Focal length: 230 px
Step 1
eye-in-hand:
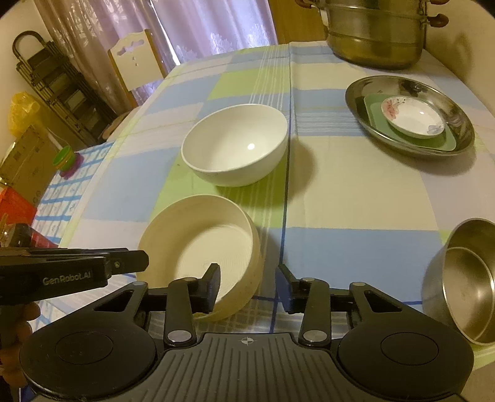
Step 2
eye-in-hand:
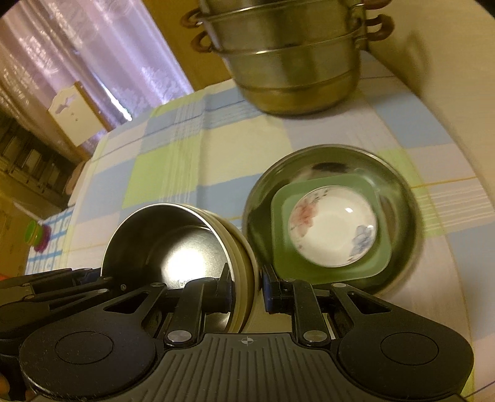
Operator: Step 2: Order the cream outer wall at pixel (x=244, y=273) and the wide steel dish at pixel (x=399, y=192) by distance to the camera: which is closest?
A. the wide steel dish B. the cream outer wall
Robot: B
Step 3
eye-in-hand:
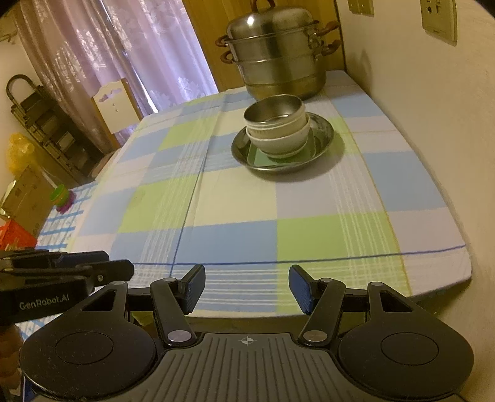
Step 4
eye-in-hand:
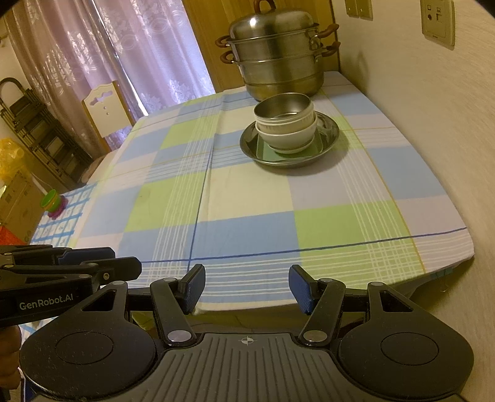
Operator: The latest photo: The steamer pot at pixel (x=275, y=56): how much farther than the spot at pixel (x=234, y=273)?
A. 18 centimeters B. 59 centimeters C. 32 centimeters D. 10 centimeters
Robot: A
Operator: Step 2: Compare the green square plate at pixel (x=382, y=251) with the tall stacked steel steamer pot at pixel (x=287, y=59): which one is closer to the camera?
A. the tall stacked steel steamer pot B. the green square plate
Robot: B
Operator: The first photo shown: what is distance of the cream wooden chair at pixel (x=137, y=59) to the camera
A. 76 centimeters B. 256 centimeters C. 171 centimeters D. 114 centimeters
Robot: D
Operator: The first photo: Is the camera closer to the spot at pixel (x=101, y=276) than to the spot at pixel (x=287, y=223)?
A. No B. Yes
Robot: B
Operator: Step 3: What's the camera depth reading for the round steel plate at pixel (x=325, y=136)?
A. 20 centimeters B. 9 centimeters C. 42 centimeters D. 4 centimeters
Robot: C
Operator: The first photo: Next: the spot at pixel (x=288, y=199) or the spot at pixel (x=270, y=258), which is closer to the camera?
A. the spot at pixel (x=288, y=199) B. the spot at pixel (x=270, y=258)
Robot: B
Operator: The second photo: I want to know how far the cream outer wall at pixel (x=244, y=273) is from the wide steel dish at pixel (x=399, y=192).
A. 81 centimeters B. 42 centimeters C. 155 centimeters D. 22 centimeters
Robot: D
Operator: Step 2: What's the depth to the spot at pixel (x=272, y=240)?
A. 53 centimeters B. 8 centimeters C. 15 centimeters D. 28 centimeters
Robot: D
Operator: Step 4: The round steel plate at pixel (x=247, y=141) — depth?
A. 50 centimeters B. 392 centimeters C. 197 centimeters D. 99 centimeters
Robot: A
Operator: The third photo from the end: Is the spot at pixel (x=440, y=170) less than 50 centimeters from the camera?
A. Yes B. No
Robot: A
